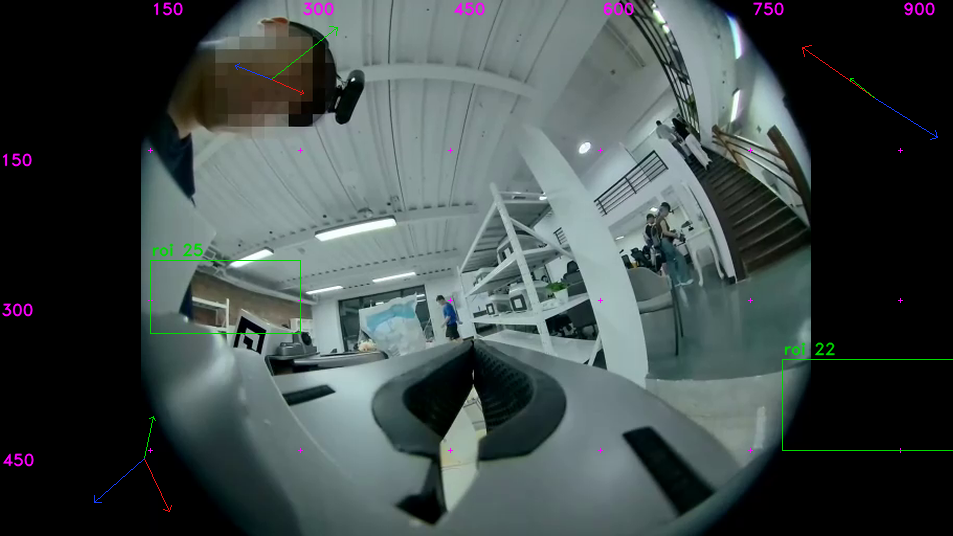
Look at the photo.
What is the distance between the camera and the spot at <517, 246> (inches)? about 38 in
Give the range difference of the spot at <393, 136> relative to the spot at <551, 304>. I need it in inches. about 9 in
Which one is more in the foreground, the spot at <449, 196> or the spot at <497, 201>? the spot at <497, 201>
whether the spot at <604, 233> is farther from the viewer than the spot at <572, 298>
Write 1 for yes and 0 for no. 0
